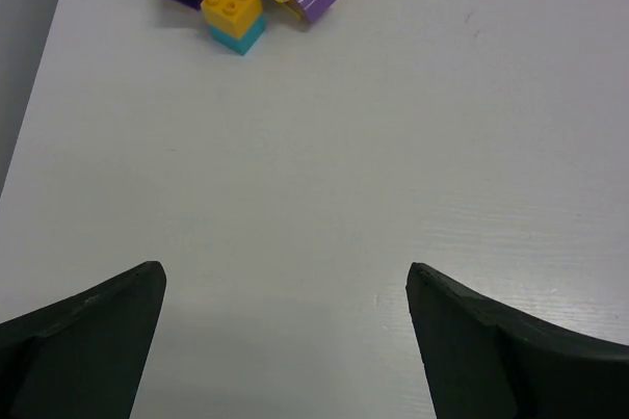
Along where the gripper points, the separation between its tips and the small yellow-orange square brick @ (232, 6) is 22.5 cm.
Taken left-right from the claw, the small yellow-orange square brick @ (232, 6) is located 4.2 cm to the left.
